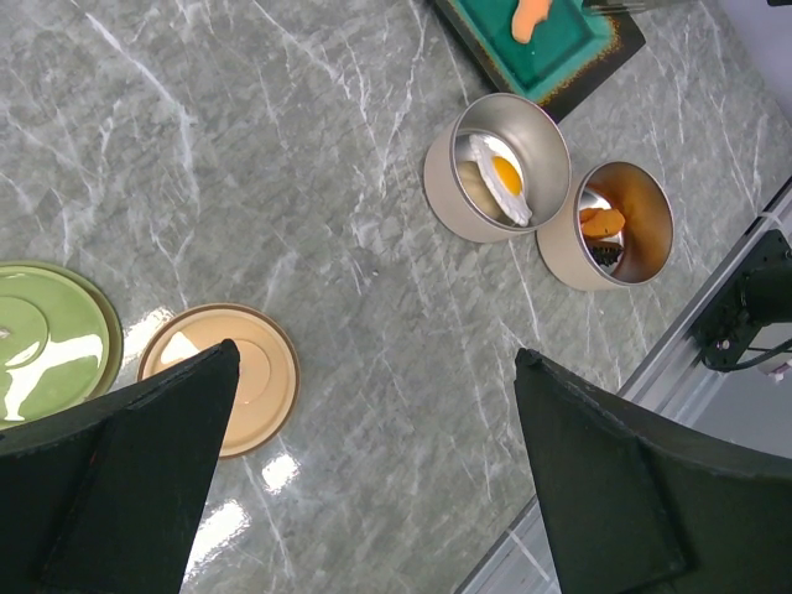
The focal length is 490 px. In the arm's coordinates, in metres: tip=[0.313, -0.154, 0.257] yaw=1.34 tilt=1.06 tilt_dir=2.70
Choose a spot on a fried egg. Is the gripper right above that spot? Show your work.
Fried egg: at (501, 177)
Going straight down, the gripper lands at: (279, 361)
Error right in the picture ≈ 0.168 m
Error up in the picture ≈ 0.152 m
Picture right, in the arm's axes = (cos(yaw), sin(yaw)) = (cos(1.34), sin(1.34)) = (0.229, 0.973)
Picture up, in the arm's axes = (-sin(yaw), cos(yaw)) = (-0.973, 0.229)
Move = error right · picture right + error up · picture up = 0.168 · (0.229, 0.973) + 0.152 · (-0.973, 0.229) = (-0.109, 0.198) m
Goal = tip + move = (0.313, -0.154) + (-0.109, 0.198) = (0.204, 0.044) m
Length of the move = √((-0.109)² + 0.198²) = 0.226 m
Lined up (within 0.02 m)? 0.226 ≥ 0.02, so no
